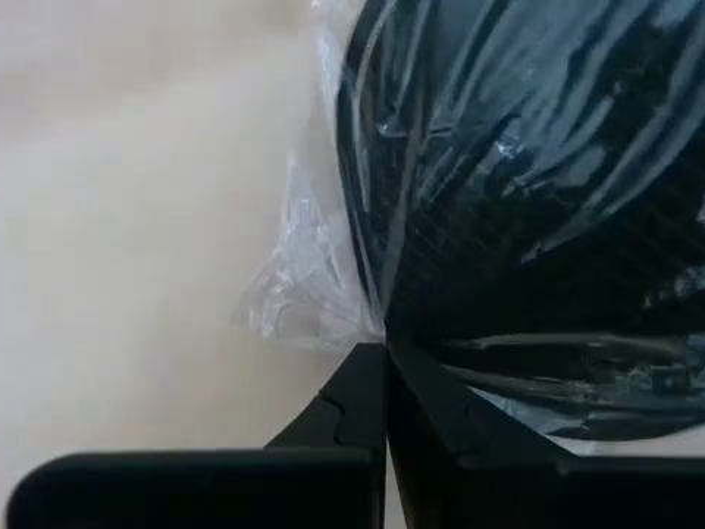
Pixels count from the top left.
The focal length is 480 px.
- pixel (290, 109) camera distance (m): 0.115
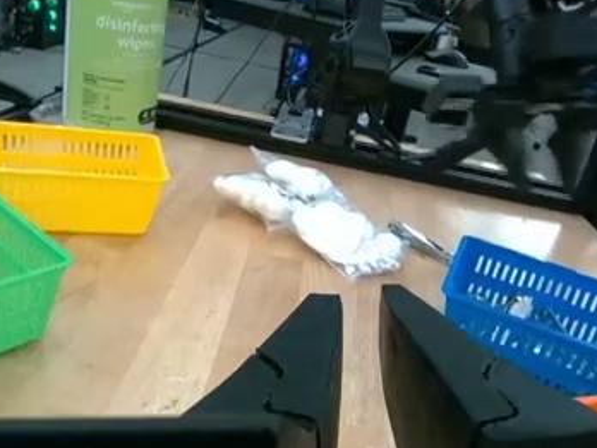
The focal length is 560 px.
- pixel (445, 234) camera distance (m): 0.608
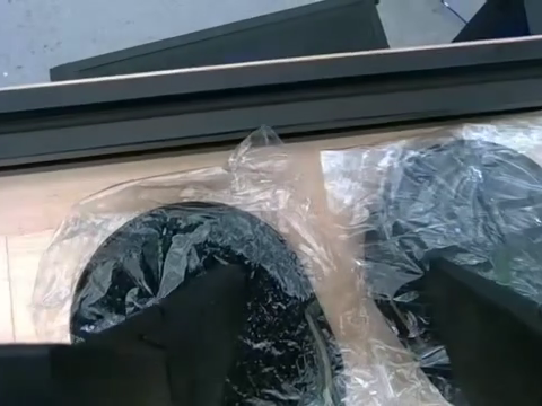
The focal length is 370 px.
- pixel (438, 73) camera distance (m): 0.113
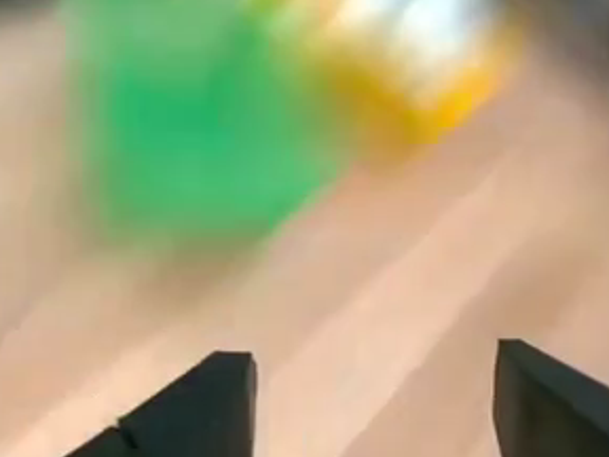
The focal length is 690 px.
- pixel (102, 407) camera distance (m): 0.289
